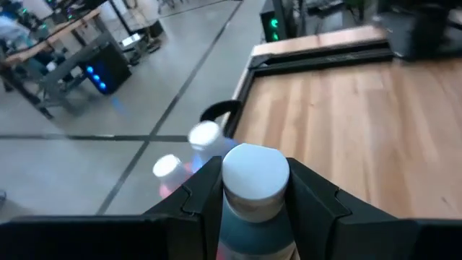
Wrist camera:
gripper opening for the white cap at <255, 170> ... 24 mm
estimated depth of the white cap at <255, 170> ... 91 mm
